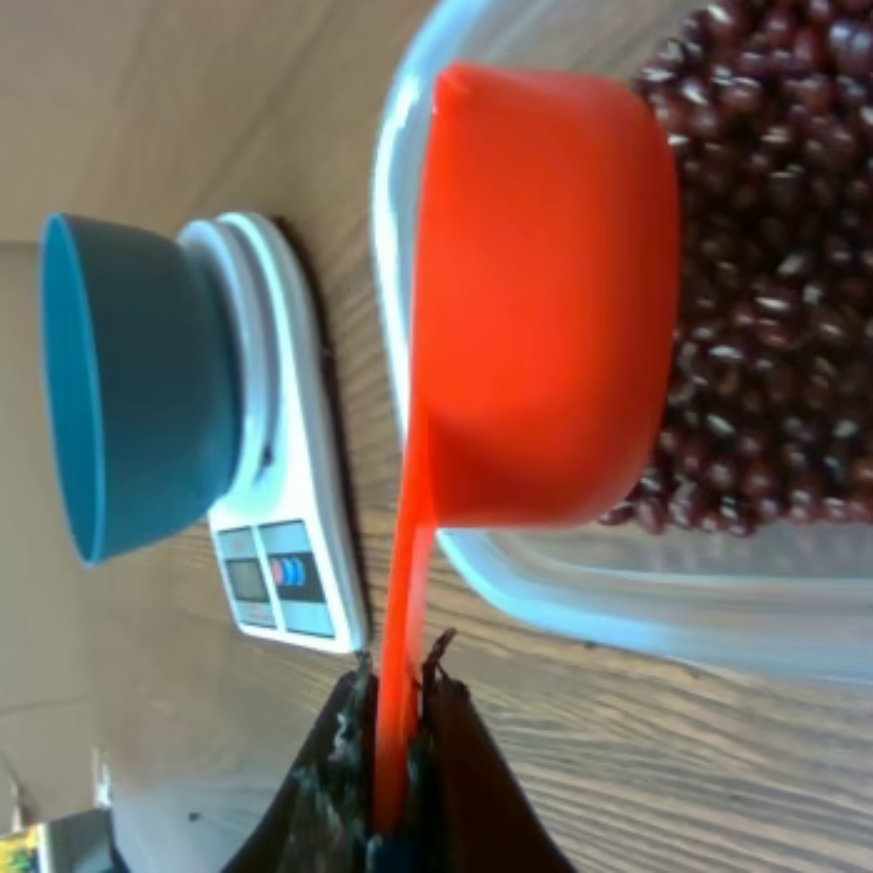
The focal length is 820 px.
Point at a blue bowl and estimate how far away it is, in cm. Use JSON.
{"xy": [141, 363], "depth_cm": 32.2}
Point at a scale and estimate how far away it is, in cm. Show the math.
Pixel: (281, 521)
Opposite edges: (230, 213), (299, 643)
Span in the image = sqrt((299 - 230)^2 + (643 - 213)^2) = 436 px
Physical span: about 21.2 cm
Distance = focal length * physical span / span in the image = 820 * 21.2 / 436 = 39.9 cm
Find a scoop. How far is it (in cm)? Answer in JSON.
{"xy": [546, 226], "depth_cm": 9.1}
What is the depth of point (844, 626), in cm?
9.6
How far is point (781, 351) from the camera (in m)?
0.137
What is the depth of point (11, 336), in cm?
107.4
